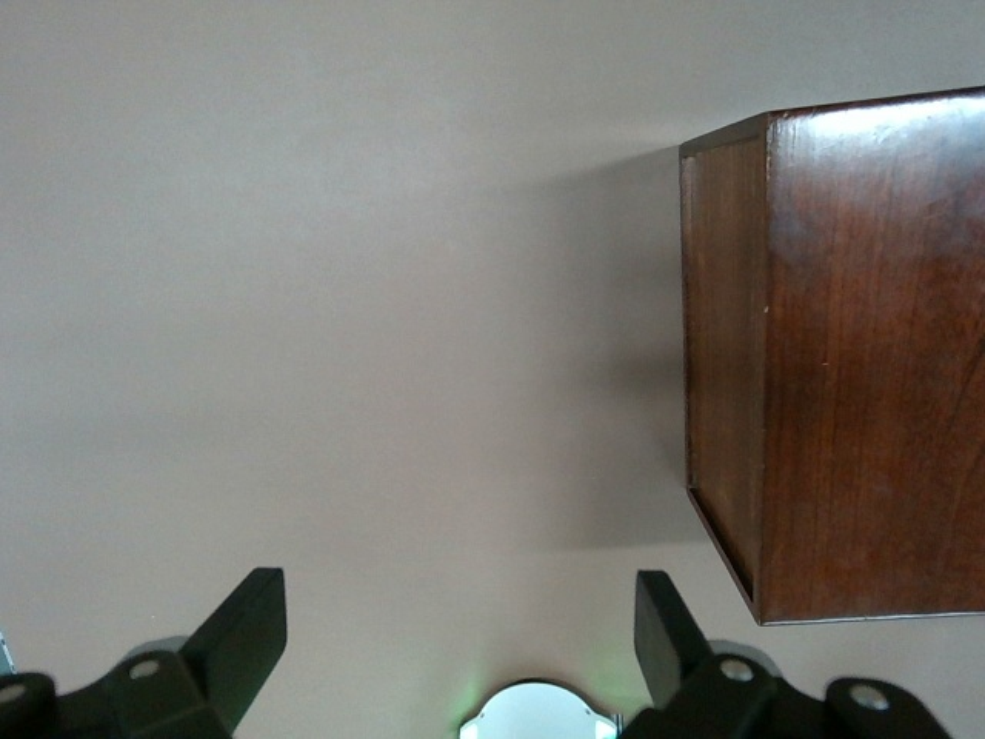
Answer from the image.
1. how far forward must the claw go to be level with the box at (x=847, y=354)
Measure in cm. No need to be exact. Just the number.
21
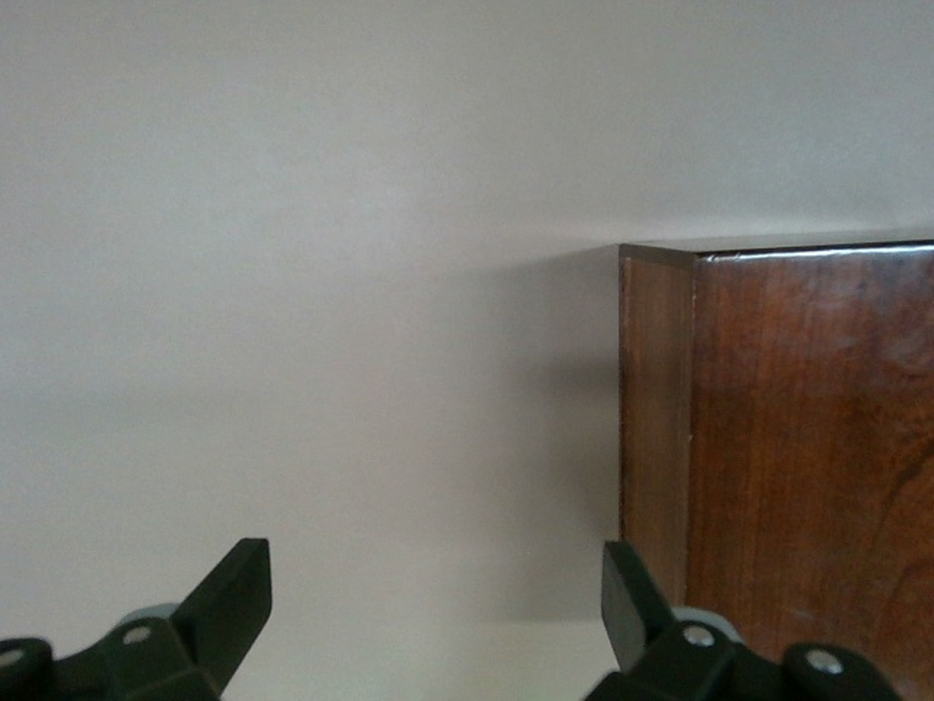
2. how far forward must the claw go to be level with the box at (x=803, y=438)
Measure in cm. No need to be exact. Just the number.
19
